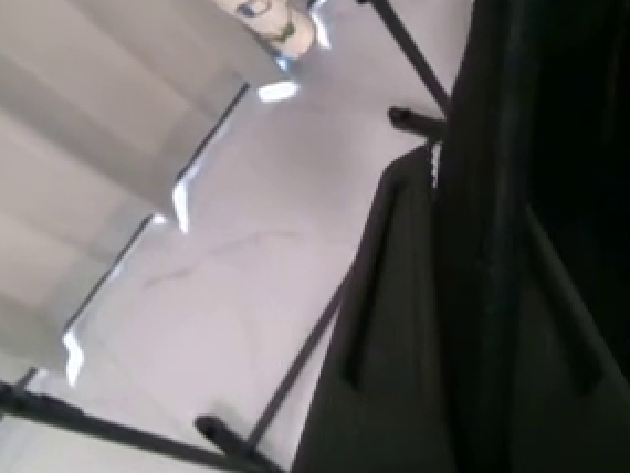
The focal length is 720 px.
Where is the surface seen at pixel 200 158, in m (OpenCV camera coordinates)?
(-0.273, -0.192, 1.772)

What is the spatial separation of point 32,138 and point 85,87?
0.510 ft

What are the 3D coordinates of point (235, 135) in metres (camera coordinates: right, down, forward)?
(-0.188, -0.244, 1.757)

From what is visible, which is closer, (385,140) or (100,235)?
(385,140)

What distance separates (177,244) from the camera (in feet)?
5.54

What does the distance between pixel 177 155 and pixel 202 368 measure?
54.2 cm

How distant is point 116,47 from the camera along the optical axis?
1562 millimetres

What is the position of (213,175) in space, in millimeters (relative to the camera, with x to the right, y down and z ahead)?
(-236, -145, 1733)

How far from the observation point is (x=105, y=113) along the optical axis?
1.62 meters

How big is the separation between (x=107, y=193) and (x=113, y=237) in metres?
0.13

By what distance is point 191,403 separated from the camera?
1470 mm

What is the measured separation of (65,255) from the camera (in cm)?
169.5

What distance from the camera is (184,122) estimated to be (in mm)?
1751

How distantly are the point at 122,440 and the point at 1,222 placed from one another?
74.7 cm

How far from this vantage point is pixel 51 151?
1.54 meters

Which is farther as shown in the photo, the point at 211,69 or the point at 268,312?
the point at 211,69

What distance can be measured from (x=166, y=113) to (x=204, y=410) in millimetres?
696

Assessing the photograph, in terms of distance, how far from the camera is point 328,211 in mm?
1512

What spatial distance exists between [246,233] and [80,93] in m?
0.46

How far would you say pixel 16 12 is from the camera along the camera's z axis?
1.37 m

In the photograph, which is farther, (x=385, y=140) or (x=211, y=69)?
(x=211, y=69)
